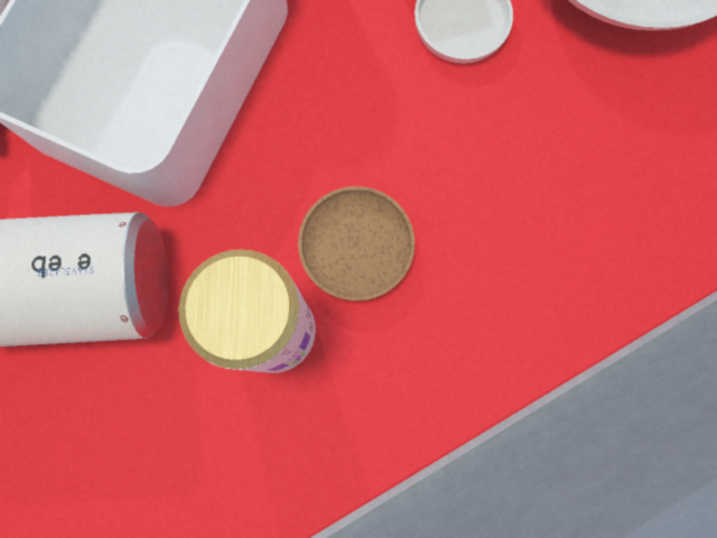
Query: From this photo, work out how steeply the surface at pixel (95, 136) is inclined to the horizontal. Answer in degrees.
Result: 0 deg.
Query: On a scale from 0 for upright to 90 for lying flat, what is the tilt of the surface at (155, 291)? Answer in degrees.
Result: 0 deg.
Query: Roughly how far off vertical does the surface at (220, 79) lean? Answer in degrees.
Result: 0 deg.
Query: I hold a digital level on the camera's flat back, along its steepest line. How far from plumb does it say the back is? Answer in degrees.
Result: 80 deg.
